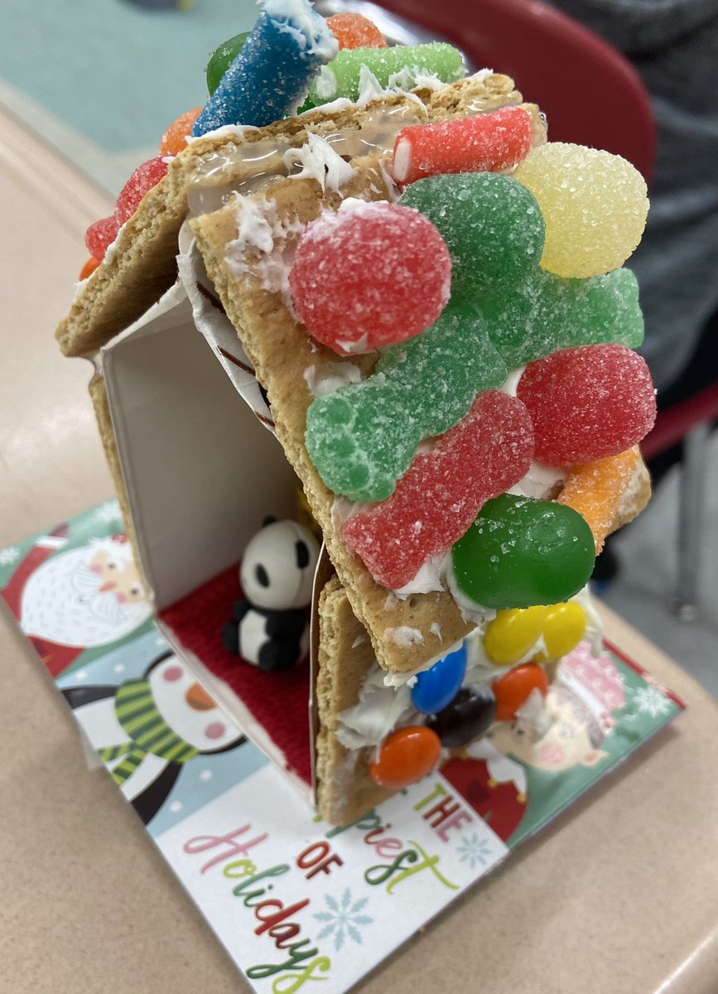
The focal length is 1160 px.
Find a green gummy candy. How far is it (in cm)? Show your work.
Pixel: (401, 406)
Edges: (321, 477), (484, 330)
Span in pixels = sqrt((484 - 321)^2 + (477 - 330)^2) = 219 px
True span: about 2.9 cm
Depth = focal length * true span / span in pixels = 1160 * 2.9 / 219 = 15.4 cm
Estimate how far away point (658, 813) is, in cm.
22.2
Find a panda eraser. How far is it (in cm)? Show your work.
Pixel: (273, 596)
Edges: (262, 668), (287, 521)
Span in pixels = sqrt((287 - 262)^2 + (668 - 521)^2) = 149 px
True span: about 2.9 cm
Depth = focal length * true span / span in pixels = 1160 * 2.9 / 149 = 22.6 cm
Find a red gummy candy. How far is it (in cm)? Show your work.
Pixel: (445, 489)
Edges: (367, 566), (524, 407)
Span in pixels = sqrt((524 - 367)^2 + (566 - 407)^2) = 223 px
True span: about 3.0 cm
Depth = focal length * true span / span in pixels = 1160 * 3.0 / 223 = 15.6 cm
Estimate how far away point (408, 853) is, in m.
0.208
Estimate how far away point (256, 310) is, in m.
0.153
